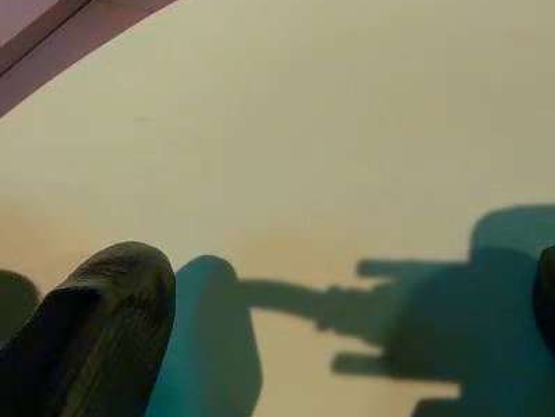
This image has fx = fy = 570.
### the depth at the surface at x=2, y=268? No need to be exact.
127 millimeters

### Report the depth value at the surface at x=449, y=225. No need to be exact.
113 millimeters

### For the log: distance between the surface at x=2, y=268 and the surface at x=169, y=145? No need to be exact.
46 millimeters

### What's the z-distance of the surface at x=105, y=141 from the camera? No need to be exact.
141 millimeters

